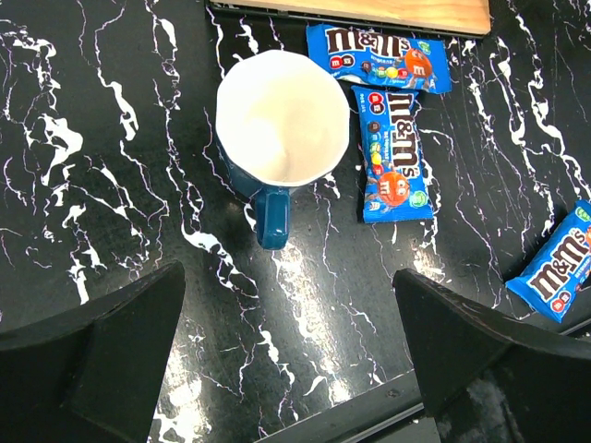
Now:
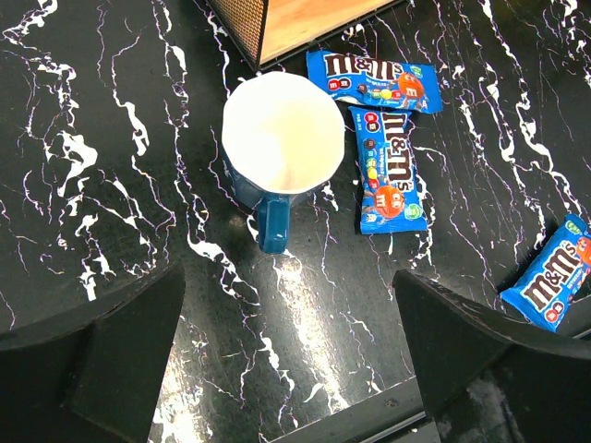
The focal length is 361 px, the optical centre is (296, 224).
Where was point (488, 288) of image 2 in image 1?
[494, 277]
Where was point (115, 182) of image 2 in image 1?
[103, 169]
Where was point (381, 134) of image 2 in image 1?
[386, 116]
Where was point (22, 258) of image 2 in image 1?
[6, 252]
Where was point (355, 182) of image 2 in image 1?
[358, 167]
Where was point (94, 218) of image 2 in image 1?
[82, 208]
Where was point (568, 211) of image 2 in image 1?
[578, 197]
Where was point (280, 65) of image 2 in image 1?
[278, 41]
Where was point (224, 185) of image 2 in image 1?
[220, 171]
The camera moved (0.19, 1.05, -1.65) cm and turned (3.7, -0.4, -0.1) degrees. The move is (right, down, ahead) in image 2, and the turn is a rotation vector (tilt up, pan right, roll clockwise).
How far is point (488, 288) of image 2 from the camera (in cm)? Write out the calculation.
Same point in image 1: (494, 277)
Lens distortion: small
Corrected for the turn = (494, 277) rotated by (-3.7, 0.4, 0.1) degrees = (500, 302)
Disparity in y = 302 - 288 = 14 px
Pixels from centre = 302 - 224 = 78 px
Depth = (focal length × move down - pixels from centre × move ahead) / disparity = (361 × 1.05 - 78 × (-1.65)) / 14 = (379.05 - (-128.7)) / 14 = 507.75 / 14 = 36.3 cm
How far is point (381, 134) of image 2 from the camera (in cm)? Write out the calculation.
Same point in image 1: (386, 116)
Lens distortion: small
Corrected for the turn = (386, 116) rotated by (-3.7, 0.4, 0.1) degrees = (387, 141)
Disparity in y = 141 - 134 = 7 px, too small to triangulate
Depth by eye ≈ 34.9 cm
